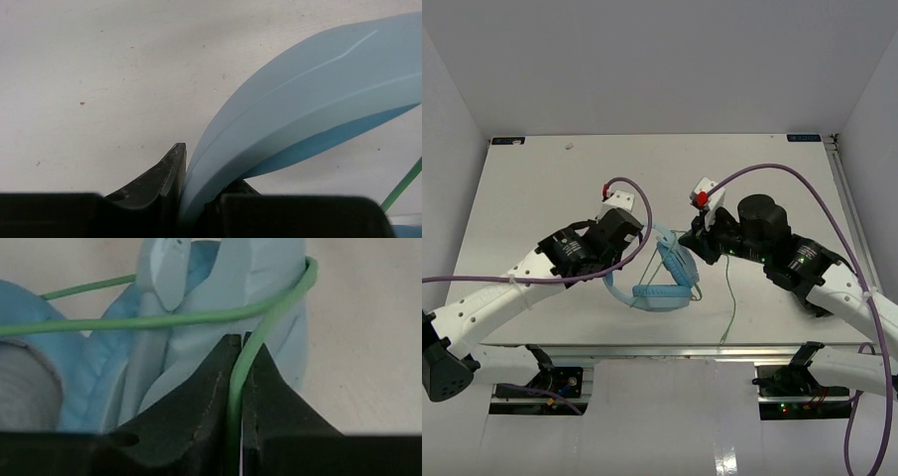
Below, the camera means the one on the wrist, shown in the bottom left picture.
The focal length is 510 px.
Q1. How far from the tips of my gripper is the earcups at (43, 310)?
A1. 11.3 cm

